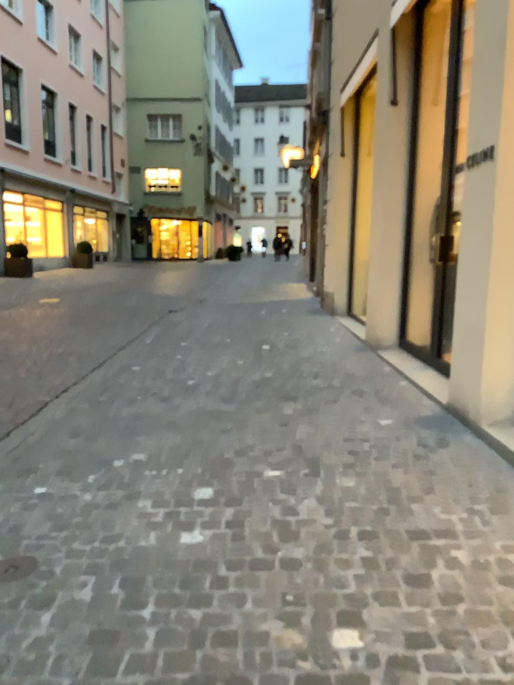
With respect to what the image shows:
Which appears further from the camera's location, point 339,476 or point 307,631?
point 339,476

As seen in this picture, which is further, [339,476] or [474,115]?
[474,115]

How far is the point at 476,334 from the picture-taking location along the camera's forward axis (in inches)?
139

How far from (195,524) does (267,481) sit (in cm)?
56

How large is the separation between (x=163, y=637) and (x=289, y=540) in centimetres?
71

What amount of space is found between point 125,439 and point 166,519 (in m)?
1.18

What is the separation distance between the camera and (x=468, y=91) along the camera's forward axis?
11.2 ft

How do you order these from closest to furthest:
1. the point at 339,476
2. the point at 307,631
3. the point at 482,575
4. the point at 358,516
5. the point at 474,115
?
the point at 307,631
the point at 482,575
the point at 358,516
the point at 339,476
the point at 474,115

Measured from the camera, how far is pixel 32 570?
7.00 ft

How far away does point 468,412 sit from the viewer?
3.60m

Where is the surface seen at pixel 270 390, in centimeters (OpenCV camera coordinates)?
(12, 47, 470)

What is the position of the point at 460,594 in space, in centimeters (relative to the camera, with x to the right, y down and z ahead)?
(71, 90, 195)

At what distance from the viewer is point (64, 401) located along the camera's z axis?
14.6 feet

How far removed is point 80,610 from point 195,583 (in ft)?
1.31

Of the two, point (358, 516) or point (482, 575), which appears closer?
point (482, 575)

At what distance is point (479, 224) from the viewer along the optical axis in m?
3.51

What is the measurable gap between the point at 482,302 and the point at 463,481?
1.20 meters

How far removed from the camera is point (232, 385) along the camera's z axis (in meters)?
4.88

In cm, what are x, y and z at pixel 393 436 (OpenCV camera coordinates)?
(88, 65, 358)

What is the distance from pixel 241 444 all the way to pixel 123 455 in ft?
2.34

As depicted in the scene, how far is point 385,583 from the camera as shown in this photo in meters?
2.01

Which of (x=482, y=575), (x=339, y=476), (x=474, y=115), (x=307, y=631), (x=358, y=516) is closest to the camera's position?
(x=307, y=631)

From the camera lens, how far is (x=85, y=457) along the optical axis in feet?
10.8
